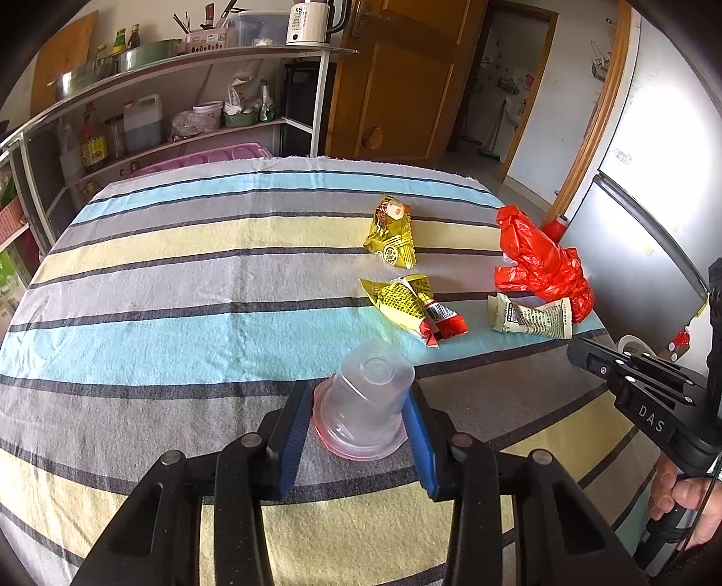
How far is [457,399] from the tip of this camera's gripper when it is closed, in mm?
55

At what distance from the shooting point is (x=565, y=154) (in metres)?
1.498

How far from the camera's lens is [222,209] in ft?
0.710

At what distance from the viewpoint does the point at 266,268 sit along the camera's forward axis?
17.5 cm

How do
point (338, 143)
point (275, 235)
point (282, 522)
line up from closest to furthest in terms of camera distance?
point (282, 522) → point (275, 235) → point (338, 143)

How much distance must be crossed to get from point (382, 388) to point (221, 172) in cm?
31.4

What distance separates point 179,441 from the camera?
0.321 feet

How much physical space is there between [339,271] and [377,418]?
0.366ft

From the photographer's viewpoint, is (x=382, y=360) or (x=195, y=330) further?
(x=195, y=330)

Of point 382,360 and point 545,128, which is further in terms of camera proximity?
point 545,128

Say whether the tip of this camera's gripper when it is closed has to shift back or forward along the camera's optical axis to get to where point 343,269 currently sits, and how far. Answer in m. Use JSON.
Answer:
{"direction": "forward", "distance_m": 0.055}

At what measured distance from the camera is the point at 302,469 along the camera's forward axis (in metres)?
0.103

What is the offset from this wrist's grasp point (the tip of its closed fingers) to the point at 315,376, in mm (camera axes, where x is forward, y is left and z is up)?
(2, 21, 5)

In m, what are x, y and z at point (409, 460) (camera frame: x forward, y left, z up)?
(0.112, -0.024, -0.066)

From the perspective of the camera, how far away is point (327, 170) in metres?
0.296

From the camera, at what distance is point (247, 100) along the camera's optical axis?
78.1cm

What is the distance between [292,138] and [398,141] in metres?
0.519

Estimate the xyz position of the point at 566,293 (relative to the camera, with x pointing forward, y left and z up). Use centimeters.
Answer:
(16.9, -16.1, 1.7)

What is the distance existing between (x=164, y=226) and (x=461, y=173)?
2.356 m

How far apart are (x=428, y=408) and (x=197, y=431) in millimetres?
101

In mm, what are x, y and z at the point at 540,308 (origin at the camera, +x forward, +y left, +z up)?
(176, -137, 6)

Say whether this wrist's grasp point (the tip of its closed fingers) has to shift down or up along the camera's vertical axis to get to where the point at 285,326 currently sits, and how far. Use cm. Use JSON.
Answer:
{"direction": "up", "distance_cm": 2.9}

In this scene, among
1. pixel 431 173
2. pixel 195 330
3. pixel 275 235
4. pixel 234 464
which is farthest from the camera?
pixel 431 173

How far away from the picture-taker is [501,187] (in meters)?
2.015

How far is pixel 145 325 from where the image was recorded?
0.131 meters

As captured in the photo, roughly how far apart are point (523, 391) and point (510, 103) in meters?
3.994

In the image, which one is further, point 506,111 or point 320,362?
point 506,111
